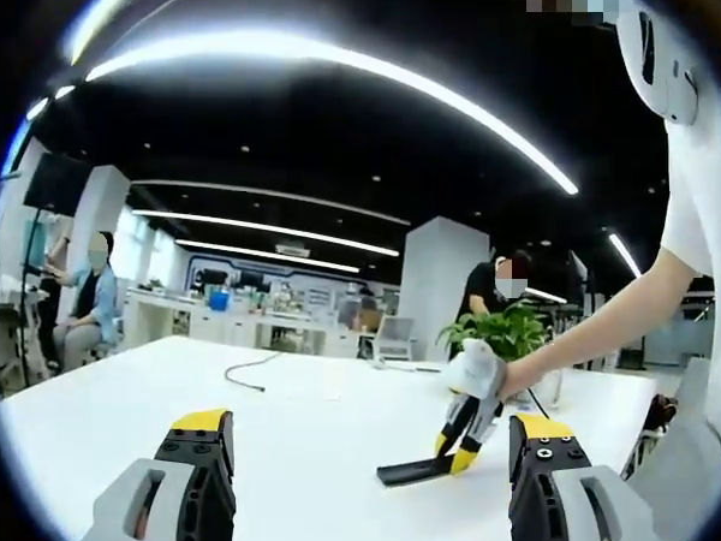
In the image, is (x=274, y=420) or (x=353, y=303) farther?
(x=353, y=303)

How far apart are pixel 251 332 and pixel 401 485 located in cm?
247.4

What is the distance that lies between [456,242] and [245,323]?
2.887 m

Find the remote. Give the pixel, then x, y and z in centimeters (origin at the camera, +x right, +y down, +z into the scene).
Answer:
(407, 469), at (6.3, 27.8, 27.3)

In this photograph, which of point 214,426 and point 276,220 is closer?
point 214,426

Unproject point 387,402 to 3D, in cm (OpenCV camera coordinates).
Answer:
(6.9, 35.1, 61.3)

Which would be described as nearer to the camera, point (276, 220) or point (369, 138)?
point (369, 138)

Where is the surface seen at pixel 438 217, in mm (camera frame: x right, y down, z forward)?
(1097, -777, 3471)

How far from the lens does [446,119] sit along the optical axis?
1.871 meters

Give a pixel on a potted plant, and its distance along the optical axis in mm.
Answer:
(505, 327), 692 mm

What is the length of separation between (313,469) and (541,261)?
464.2 centimetres

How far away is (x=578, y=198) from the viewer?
2.114 meters

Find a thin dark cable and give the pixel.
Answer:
(227,373)

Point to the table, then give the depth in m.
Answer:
(290, 435), 0.364 m

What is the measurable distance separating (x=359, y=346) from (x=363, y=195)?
199.2 centimetres

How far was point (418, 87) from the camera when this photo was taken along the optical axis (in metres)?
1.382

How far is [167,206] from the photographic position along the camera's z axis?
3837 mm

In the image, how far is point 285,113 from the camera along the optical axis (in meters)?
2.012

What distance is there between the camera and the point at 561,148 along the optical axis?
1590 millimetres

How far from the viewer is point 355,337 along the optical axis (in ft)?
9.019

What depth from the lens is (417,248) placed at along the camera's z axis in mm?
3766
